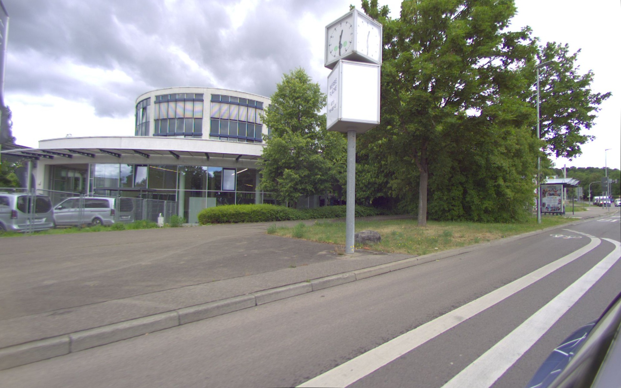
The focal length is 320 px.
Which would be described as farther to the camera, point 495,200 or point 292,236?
point 495,200

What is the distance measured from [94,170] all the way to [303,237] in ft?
68.5

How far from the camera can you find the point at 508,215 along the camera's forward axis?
15409 mm

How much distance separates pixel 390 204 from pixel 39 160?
28.1 meters

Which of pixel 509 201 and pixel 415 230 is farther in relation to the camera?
pixel 509 201

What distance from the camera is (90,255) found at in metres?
7.02

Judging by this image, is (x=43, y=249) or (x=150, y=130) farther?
(x=150, y=130)

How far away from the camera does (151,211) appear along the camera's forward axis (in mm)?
19114

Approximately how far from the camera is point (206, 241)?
917 cm

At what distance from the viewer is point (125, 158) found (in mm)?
23270

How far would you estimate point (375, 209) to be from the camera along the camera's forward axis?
23.0m

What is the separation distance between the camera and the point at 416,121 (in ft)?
34.2

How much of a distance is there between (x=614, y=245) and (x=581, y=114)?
1413cm

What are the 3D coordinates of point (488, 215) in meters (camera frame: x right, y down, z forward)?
(8.77, 1.15, 15.47)

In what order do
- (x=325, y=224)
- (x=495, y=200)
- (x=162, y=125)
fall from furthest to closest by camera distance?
1. (x=162, y=125)
2. (x=495, y=200)
3. (x=325, y=224)

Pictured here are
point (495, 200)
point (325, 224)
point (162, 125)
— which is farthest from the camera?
point (162, 125)

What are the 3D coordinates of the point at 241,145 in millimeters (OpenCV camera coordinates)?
(-4975, -3261, 24479)

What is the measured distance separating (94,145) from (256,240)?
810 inches

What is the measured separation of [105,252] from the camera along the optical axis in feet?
24.0

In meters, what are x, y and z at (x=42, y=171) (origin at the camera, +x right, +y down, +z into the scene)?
(-20.82, -1.45, 25.37)

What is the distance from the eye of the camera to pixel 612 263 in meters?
7.06

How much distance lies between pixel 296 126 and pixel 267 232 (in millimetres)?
10987

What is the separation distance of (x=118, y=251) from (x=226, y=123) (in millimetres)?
27899
